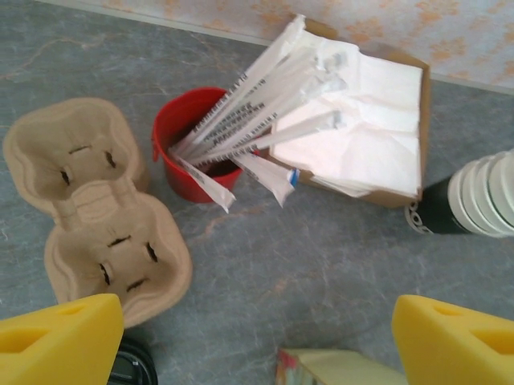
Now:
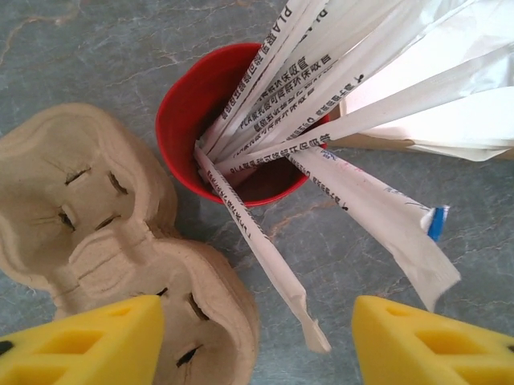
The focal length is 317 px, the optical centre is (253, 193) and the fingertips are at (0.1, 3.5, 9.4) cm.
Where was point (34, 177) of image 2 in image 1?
[49, 141]
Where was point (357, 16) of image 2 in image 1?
[280, 86]
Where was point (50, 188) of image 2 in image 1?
[57, 153]
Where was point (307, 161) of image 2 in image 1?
[242, 160]
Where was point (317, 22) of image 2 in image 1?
[260, 85]
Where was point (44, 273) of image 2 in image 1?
[51, 200]
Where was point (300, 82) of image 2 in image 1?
[246, 116]
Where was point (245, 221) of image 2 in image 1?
[202, 175]
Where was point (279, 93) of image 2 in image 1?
[233, 121]
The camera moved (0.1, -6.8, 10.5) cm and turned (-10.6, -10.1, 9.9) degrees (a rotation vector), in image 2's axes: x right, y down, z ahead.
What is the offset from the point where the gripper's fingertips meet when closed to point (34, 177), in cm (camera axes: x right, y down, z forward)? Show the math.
Match in image 1: (49, 141)
Lens distortion: small
With the camera's turn undone = (49, 141) rotated by (10.6, 10.1, -9.9) degrees = (105, 116)
Shift in x = 105 − 34 = 71 px
Pixels from centre = 105 − 253 = -148 px
Depth = (focal length × move right − pixels from centre × move ahead) / shift = (317 × 0.1 − (-148) × 10.5) / 71 = (31.7 − (-1554)) / 71 = 1585.7 / 71 = 22.3 cm
Right of the camera ≈ -15.6 cm
Down from the camera ≈ -1.1 cm
From the fingertips = (right, down, depth) − fingertips = (-15.6, -1.1, 22.3) − (0.1, 3.5, 9.4) = (-15.7, -4.6, 12.9) cm
If I closed now, would that point be between the fingertips? no
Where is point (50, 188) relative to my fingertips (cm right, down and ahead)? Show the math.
Match in image 1: (57, 153)
Lens distortion: small
With the camera's turn undone = (57, 153) rotated by (10.6, 10.1, -9.9) degrees = (114, 126)
Shift in x = 114 − 50 = 64 px
Pixels from centre = 114 − 253 = -139 px
Depth = (focal length × move right − pixels from centre × move ahead) / shift = (317 × 0.1 − (-139) × 10.5) / 64 = (31.7 − (-1459.5)) / 64 = 1491.2 / 64 = 23.3 cm
Right of the camera ≈ -15.1 cm
Down from the camera ≈ -0.4 cm
From the fingertips = (right, down, depth) − fingertips = (-15.1, -0.4, 23.3) − (0.1, 3.5, 9.4) = (-15.2, -3.9, 13.9) cm
If I closed now, would that point be between the fingertips? no
